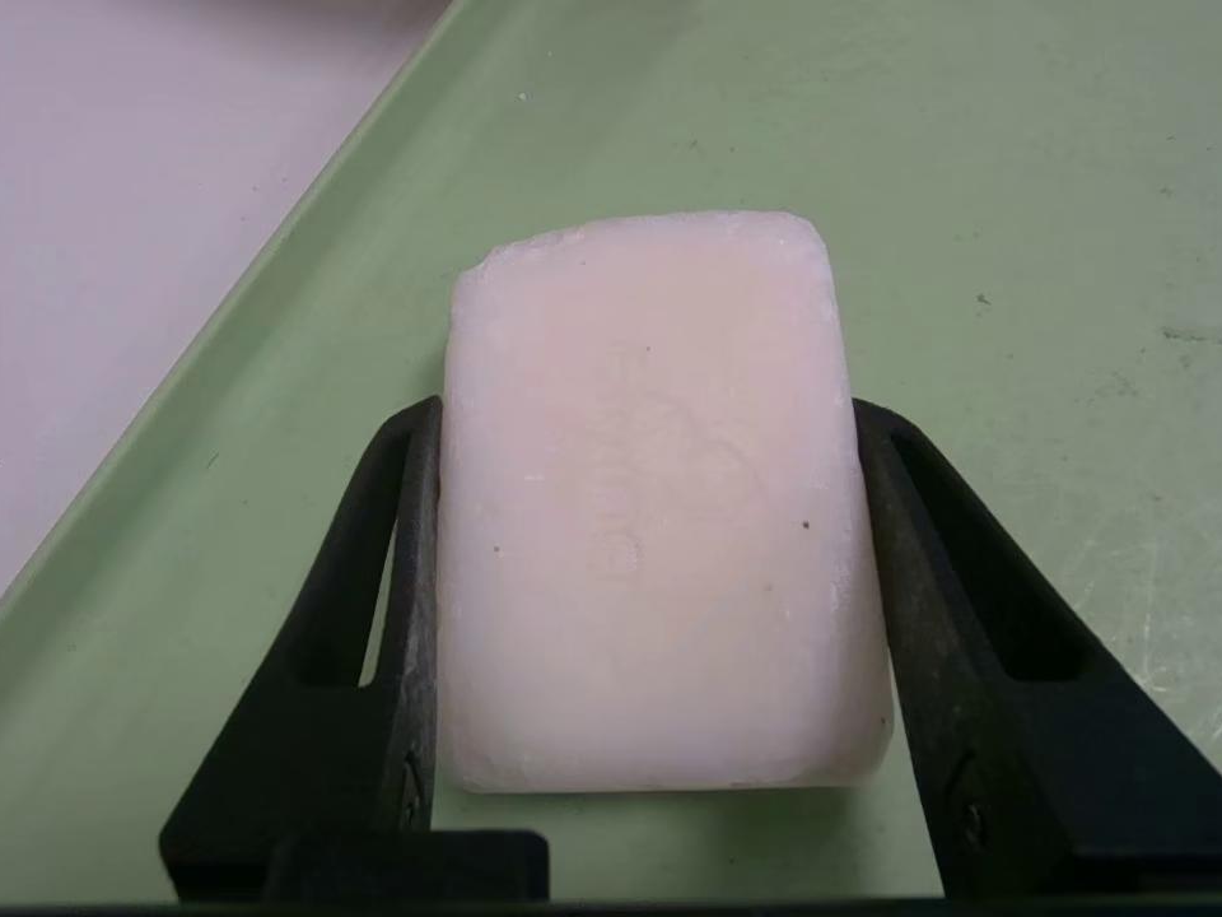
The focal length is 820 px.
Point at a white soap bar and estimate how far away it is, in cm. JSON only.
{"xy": [667, 664], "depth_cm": 10.0}
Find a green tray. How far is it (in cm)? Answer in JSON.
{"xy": [1091, 176], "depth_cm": 15.4}
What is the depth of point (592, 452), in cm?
10.8
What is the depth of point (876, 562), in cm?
10.3
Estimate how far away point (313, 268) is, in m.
0.164
